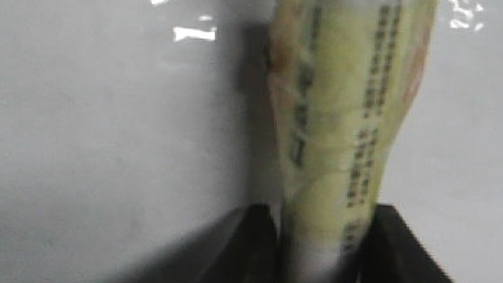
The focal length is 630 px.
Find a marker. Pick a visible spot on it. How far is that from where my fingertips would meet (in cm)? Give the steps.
Where the fingertips would meet: at (321, 251), depth ~ 11.6 cm
Marker: at (353, 22), depth ~ 9.1 cm
Ahead = object depth - fingertip depth = 9.1 - 11.6 = -2.5 cm
Right of the fingertips ~ 0.5 cm
Down from the fingertips ~ -4.0 cm
Straight-line distance = sqrt(ahead**2 + right**2 + down**2) = sqrt((-2.5)**2 + 0.5**2 + (-4.0)**2) = 4.7 cm
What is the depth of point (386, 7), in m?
0.091
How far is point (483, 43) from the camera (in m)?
0.144
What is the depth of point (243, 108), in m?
0.125
